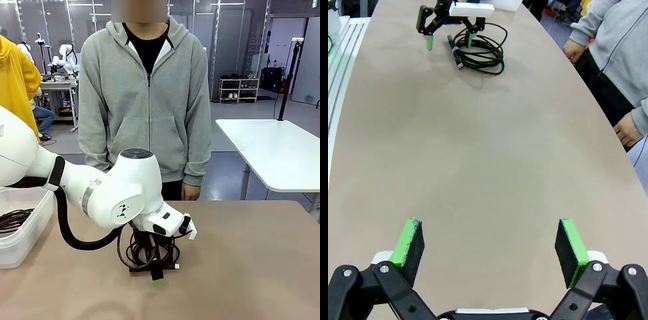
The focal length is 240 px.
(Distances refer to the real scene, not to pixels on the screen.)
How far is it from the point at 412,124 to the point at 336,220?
0.651ft

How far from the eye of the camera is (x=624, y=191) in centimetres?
44.0

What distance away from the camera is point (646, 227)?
407 millimetres

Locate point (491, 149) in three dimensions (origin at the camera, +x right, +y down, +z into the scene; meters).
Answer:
(0.006, -0.017, 0.406)

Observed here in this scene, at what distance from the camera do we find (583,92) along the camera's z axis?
0.597 metres

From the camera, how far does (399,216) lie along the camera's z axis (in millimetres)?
303

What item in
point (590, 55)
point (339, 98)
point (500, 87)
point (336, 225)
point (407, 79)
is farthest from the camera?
point (590, 55)

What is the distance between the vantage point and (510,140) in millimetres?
428

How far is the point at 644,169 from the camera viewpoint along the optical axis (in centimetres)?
188.9

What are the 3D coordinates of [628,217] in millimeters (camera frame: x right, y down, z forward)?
(274, 109, 408)

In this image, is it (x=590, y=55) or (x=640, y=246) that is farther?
(x=590, y=55)

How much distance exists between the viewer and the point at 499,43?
2.045 feet

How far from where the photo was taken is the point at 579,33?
0.777 metres

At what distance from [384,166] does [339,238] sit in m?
0.124

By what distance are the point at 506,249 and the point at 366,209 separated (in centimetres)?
19.8

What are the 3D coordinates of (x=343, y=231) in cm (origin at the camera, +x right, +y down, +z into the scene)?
(-18.8, 9.3, 26.8)

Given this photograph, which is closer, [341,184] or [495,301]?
[495,301]

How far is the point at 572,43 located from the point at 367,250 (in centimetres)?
90.7

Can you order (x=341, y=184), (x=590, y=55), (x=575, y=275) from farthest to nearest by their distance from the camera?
(x=590, y=55) → (x=341, y=184) → (x=575, y=275)

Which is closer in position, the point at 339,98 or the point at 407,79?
the point at 407,79

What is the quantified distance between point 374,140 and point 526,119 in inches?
11.19

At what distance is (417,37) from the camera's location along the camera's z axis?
54.8 cm

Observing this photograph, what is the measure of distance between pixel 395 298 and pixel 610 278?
86 millimetres
